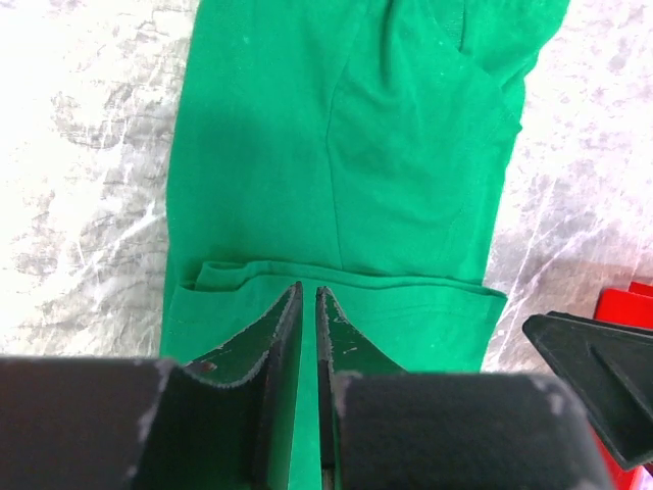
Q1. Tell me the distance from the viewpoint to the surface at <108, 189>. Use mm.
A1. The camera is 165 millimetres from the surface at <108, 189>.

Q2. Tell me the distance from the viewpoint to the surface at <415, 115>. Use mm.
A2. The camera is 230 millimetres from the surface at <415, 115>.

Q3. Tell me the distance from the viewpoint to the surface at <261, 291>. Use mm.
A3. The camera is 201 millimetres from the surface at <261, 291>.

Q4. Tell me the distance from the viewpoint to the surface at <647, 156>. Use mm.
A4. The camera is 413 millimetres from the surface at <647, 156>.

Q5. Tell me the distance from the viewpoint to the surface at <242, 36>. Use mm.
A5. The camera is 172 millimetres from the surface at <242, 36>.

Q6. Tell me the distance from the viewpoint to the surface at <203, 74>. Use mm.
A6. The camera is 170 millimetres from the surface at <203, 74>.

